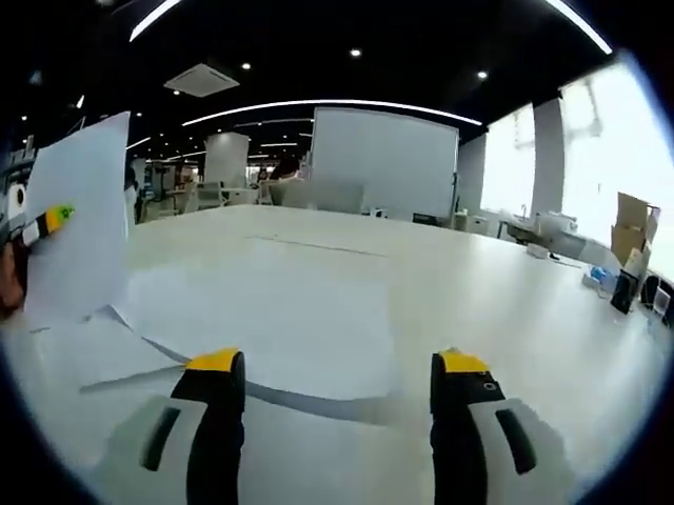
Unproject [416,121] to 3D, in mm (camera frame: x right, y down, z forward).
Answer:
(483, -821, 1114)

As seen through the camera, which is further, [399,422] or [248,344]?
[248,344]

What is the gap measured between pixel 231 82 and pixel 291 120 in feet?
7.619

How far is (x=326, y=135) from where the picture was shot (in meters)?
1.172

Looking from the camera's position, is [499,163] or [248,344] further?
[499,163]

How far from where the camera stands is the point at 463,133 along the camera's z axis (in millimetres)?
3904

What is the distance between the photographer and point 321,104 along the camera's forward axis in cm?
381.9

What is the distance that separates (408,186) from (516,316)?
1155 mm

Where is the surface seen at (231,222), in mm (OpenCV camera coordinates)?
(-322, -101, 615)

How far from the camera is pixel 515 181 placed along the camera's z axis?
8.049 feet

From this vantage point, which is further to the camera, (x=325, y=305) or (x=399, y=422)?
(x=325, y=305)

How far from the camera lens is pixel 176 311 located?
173mm

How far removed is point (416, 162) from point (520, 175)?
2595 millimetres

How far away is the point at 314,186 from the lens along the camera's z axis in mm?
1138

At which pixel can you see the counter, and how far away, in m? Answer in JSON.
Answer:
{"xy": [442, 284], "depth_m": 0.308}

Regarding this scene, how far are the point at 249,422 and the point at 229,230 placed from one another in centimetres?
49.8

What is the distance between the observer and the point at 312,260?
36.3cm

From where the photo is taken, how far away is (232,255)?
1.136 ft
